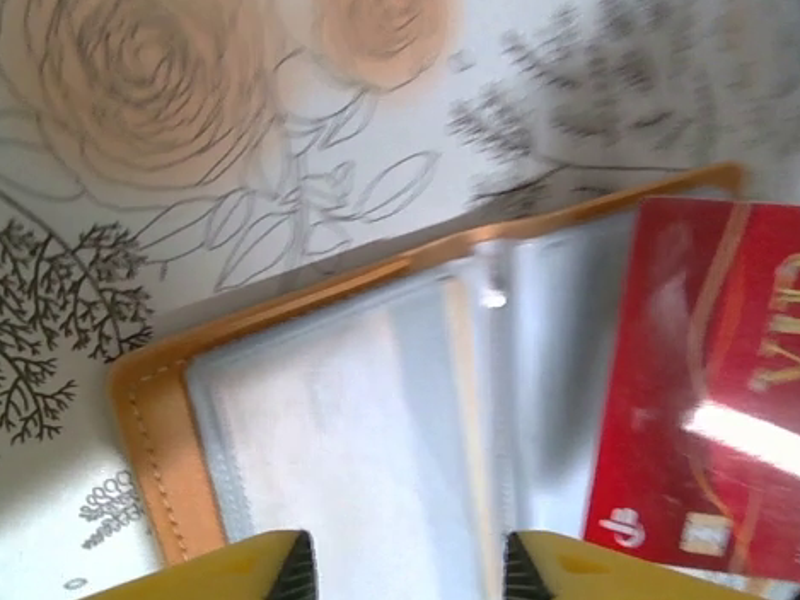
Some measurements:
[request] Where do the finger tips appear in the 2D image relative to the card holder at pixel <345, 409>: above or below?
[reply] Below
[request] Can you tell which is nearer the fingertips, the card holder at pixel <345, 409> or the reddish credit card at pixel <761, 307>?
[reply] The card holder
